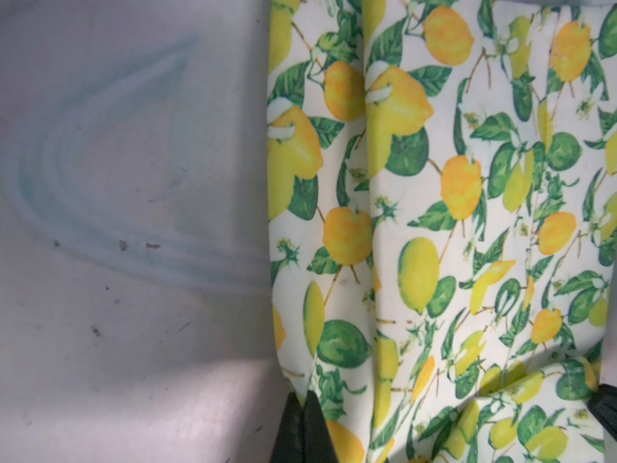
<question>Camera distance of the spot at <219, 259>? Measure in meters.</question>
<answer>Around 0.098 m.</answer>
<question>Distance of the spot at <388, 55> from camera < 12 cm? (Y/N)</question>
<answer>Y</answer>
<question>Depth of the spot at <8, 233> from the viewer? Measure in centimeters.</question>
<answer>Looks like 7.5 cm.</answer>
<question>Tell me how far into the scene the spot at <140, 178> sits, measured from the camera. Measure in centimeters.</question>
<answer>The depth is 8.7 cm.</answer>
